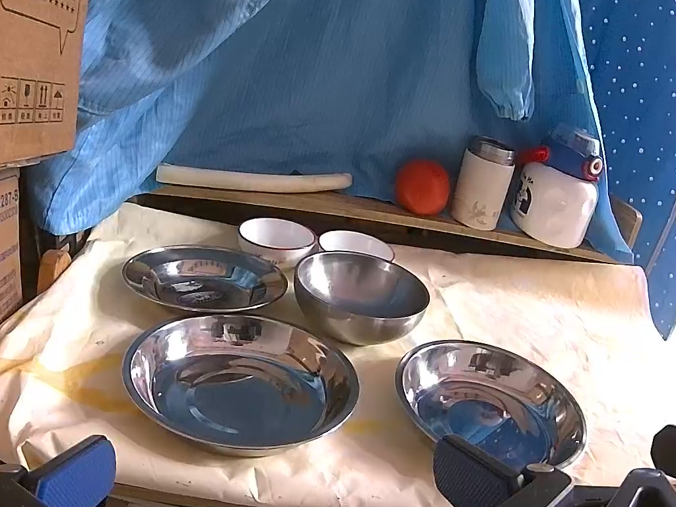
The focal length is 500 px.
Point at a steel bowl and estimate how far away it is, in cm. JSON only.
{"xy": [244, 385], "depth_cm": 37.2}
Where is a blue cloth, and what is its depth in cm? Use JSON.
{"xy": [354, 19], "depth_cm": 51.8}
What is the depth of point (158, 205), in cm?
58.6
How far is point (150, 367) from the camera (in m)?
0.35
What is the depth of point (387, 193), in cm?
61.4
